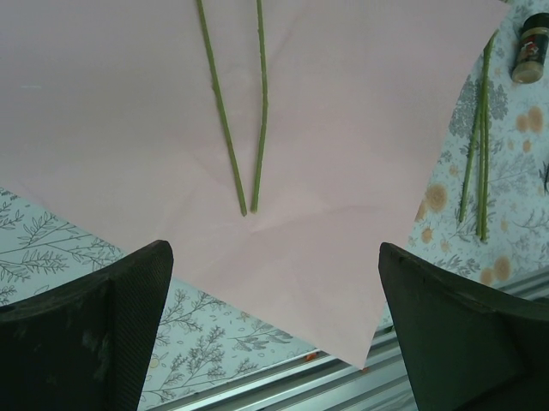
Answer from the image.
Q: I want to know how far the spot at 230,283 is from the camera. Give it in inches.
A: 13.2 in or so.
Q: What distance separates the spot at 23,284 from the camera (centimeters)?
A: 26.6 cm or so.
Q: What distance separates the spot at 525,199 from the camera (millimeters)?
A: Roughly 548 mm from the viewpoint.
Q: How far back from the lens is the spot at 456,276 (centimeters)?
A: Maybe 9.9 cm.
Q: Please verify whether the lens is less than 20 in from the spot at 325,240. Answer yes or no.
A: Yes.
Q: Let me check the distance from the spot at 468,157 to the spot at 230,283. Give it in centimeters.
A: I'd say 39.7 cm.
